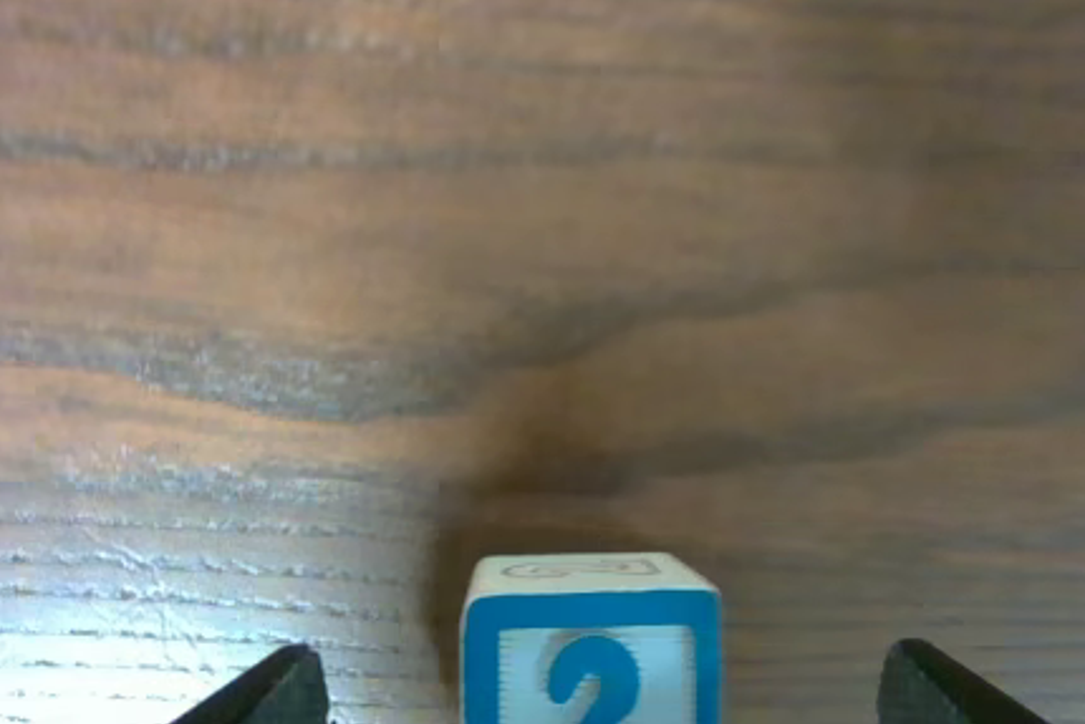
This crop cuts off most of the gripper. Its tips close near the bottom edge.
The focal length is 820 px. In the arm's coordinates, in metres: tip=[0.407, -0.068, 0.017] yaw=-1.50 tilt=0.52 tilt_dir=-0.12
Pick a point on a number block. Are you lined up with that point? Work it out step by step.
Number block: pixel (591, 664)
Going straight down, the gripper lands at: (591, 708)
Offset right in the image: about -0.001 m
Offset up in the image: about 0.005 m
Image right, in the arm's axes = (cos(yaw), sin(yaw)) = (cos(-1.50), sin(-1.50)) = (0.071, -0.997)
Image up, in the arm's axes = (-sin(yaw), cos(yaw)) = (0.997, 0.071)
Move = offset right * image right + offset up * image up = -0.001 * (0.071, -0.997) + 0.005 * (0.997, 0.071) = (0.005, 0.001) m
Goal = tip + move = (0.407, -0.068) + (0.005, 0.001) = (0.412, -0.067) m
Distance to move = sqrt(0.005^2 + 0.001^2) = 0.005 m
Lined up (within 0.02 m)? 0.005 < 0.02, so yes
